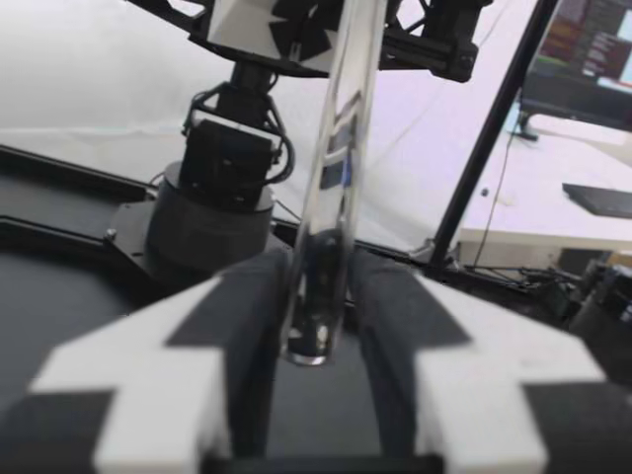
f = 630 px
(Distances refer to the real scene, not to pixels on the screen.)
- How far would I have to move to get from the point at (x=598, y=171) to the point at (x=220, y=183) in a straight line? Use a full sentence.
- distance from the point at (x=598, y=171) to the point at (x=220, y=183) is roughly 39 inches
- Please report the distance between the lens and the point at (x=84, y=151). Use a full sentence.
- By my estimate, the point at (x=84, y=151) is 33 inches from the camera.
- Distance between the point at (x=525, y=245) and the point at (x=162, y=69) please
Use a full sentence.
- From the point at (x=525, y=245) to the point at (x=162, y=69) it is 25 inches.
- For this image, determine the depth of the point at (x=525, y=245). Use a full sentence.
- In camera coordinates, the point at (x=525, y=245) has a depth of 41 inches.
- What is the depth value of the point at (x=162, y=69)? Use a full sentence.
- Looking through the camera, the point at (x=162, y=69) is about 34 inches away.
